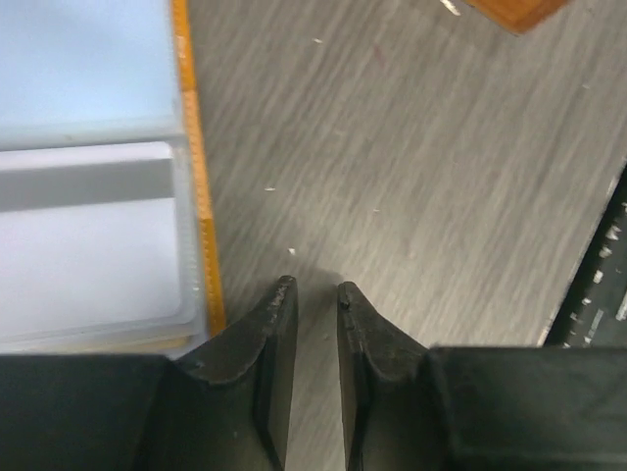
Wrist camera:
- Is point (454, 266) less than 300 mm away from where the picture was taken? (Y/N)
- Y
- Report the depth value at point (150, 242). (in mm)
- 124 mm
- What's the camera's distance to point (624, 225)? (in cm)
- 17.2 cm
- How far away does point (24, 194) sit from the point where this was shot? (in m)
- 0.121 m
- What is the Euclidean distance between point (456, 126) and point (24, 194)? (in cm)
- 14.6 cm
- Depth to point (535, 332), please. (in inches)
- 6.6 in
